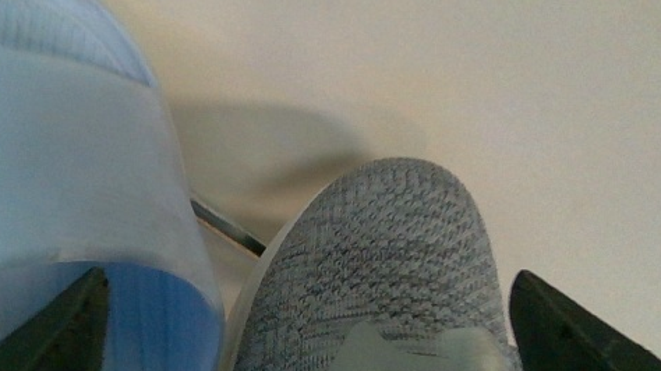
Do I correct left or right to get aligned with the grey sneaker near [388, 293]?
Right.
Project the fingertip-to-grey sneaker near [388, 293] vector onto the approach axis: how long is it?
About 43 mm.
